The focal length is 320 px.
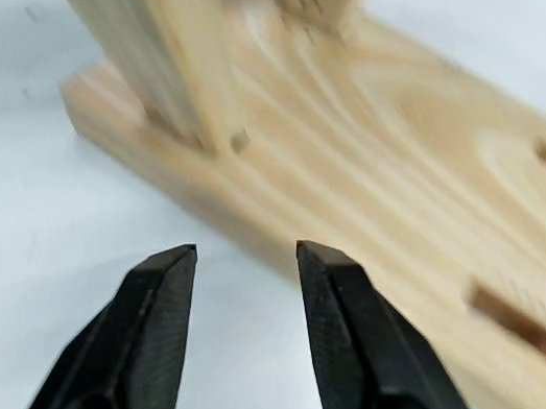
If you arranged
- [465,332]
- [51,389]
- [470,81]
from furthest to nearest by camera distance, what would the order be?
[470,81] > [465,332] > [51,389]

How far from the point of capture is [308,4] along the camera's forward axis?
0.628 feet

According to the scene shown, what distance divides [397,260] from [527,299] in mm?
56

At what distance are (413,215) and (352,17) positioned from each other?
0.417 ft

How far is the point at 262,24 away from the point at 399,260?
15.2cm

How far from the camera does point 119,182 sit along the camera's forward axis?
154 mm

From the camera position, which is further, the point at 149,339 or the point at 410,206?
the point at 410,206

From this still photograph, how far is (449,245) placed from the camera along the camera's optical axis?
5.58 inches

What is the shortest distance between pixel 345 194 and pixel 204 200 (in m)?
0.064

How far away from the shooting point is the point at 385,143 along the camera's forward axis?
6.40 inches

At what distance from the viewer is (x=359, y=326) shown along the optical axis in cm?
6.1

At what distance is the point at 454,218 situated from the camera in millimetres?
149

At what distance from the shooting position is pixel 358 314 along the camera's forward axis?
2.46 inches

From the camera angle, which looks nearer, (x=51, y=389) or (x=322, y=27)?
(x=51, y=389)

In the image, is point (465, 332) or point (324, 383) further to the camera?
point (465, 332)

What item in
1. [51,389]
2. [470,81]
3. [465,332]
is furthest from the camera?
[470,81]

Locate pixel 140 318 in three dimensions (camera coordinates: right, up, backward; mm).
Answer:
(-26, -23, -61)

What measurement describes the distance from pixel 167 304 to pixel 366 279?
1.79 inches

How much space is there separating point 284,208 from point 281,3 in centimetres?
14.0

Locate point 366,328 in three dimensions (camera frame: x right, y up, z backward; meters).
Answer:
(0.018, -0.024, -0.060)

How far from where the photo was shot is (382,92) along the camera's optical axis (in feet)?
0.586

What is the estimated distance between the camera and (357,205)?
14.4cm

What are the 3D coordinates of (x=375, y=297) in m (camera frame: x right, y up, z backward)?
(0.021, -0.020, -0.066)
